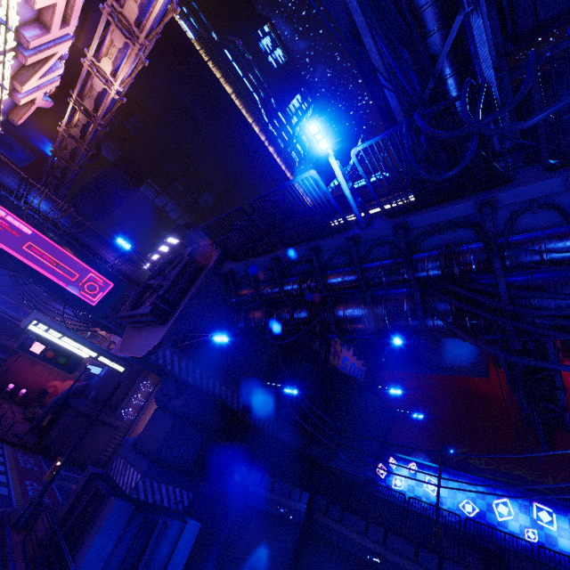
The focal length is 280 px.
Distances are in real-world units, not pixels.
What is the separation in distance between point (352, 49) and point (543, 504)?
81.0ft

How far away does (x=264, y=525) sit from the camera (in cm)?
1448

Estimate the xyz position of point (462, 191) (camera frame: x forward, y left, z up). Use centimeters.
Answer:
(686, -428, 224)

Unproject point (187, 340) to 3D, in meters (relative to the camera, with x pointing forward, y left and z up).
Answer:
(11.63, 3.98, -2.27)

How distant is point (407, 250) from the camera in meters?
7.72

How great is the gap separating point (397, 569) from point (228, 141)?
3455 inches

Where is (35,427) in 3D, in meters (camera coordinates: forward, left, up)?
(25.62, 22.46, -12.85)

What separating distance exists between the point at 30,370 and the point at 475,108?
2169 inches

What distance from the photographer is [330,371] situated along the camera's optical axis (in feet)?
66.5

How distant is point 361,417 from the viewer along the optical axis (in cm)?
2152

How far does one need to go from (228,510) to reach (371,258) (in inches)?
513

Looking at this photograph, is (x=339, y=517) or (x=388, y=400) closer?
(x=339, y=517)

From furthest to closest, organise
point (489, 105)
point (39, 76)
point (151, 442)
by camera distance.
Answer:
1. point (39, 76)
2. point (151, 442)
3. point (489, 105)

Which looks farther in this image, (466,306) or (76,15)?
(76,15)

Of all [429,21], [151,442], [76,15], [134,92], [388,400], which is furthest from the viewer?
[134,92]

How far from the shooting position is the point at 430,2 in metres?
5.87

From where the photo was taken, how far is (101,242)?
25.4 m

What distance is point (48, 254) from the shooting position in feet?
82.1

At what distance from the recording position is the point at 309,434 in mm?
19297

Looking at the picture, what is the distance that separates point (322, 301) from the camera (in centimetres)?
1093

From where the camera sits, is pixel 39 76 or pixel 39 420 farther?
pixel 39 420

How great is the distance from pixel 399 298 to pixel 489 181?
148 inches

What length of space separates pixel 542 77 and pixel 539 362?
32.8 ft
